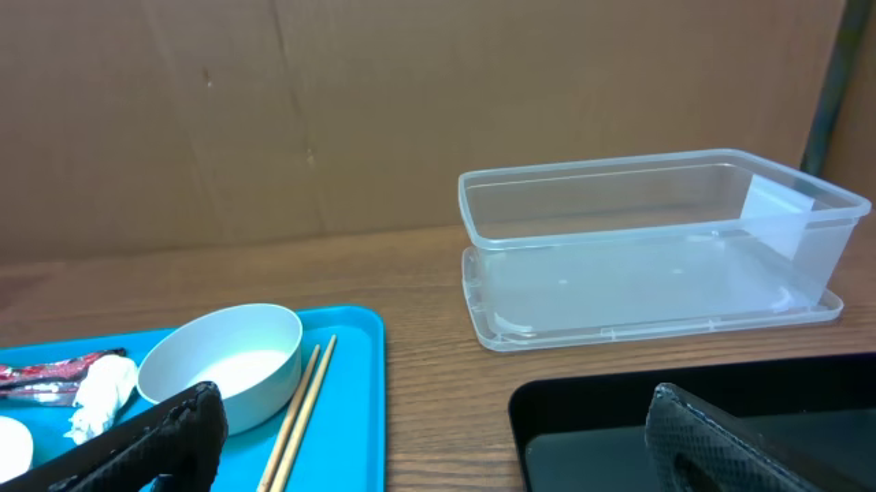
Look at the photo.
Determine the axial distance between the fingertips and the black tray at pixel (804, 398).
0.155 metres
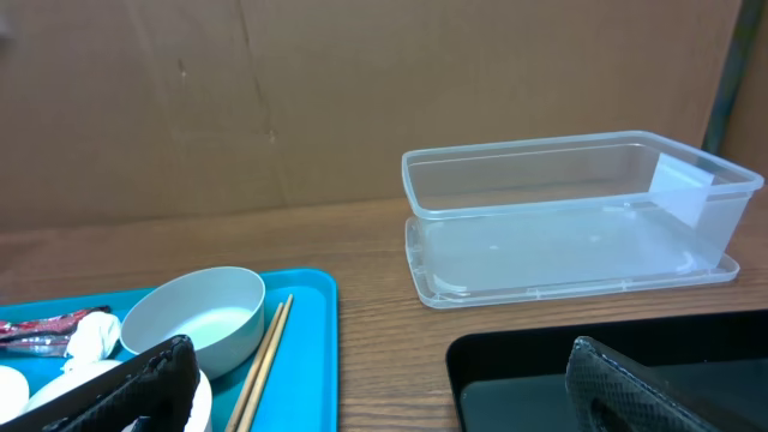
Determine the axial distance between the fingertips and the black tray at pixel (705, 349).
0.155 metres
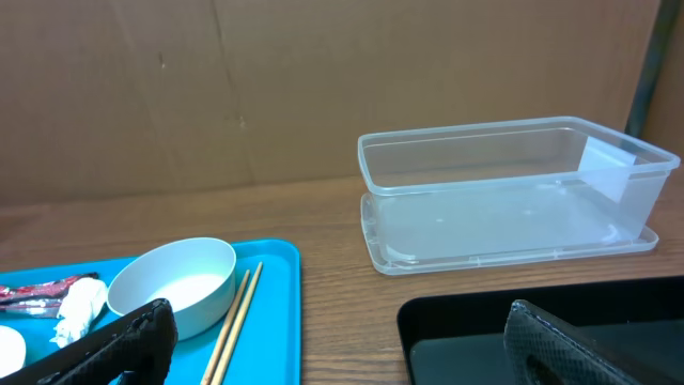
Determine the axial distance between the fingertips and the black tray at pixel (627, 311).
0.156 metres
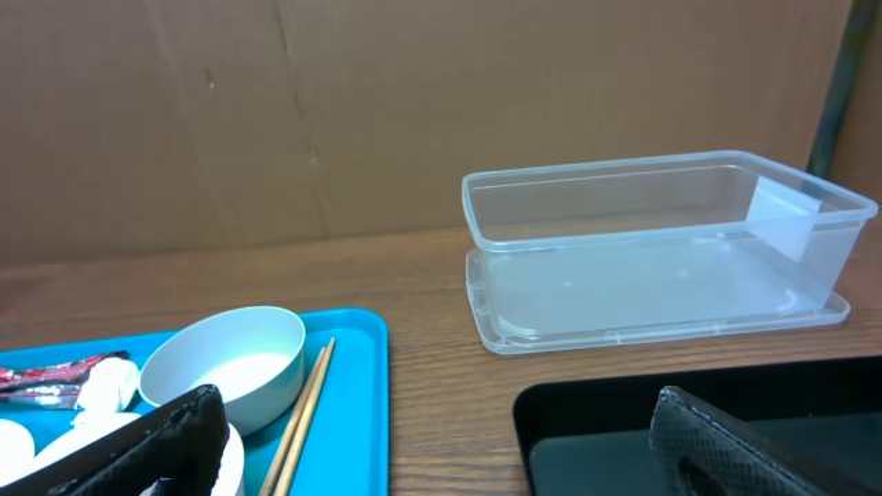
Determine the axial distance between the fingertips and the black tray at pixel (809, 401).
0.156 metres
